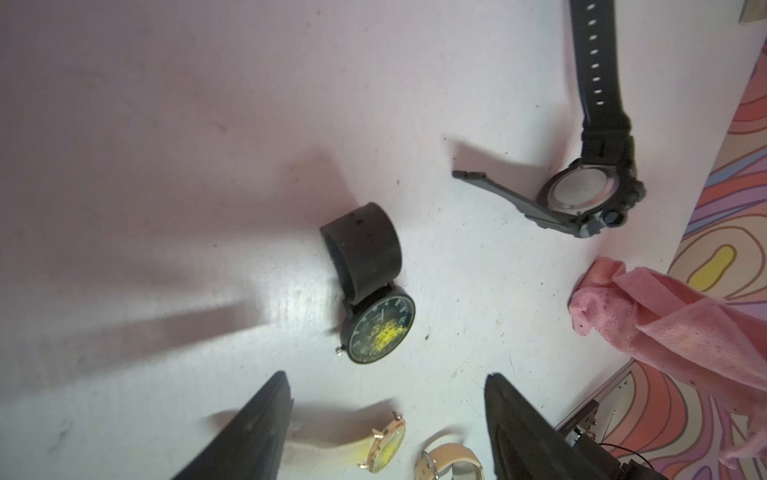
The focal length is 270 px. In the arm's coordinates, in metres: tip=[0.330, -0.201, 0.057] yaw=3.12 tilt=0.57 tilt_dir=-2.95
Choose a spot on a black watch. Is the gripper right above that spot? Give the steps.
Black watch: at (380, 327)
Spot straight below the gripper: (346, 333)
Offset right in the picture ≈ 0.018 m
Offset up in the picture ≈ -0.004 m
Picture right, in the arm's axes = (cos(yaw), sin(yaw)) = (cos(3.12), sin(3.12)) = (-1.000, 0.022)
Picture up, in the arm's axes = (-sin(yaw), cos(yaw)) = (-0.022, -1.000)
Move = offset right * picture right + offset up * picture up = 0.018 * (-1.000, 0.022) + (-0.004) * (-0.022, -1.000) = (-0.018, 0.004) m
New position = tip + move = (0.330, -0.201) + (-0.018, 0.004) = (0.312, -0.197) m
Distance to move = sqrt((-0.018)^2 + 0.004^2) = 0.018 m
Lined up (within 0.02 m)? 0.018 < 0.02, so yes
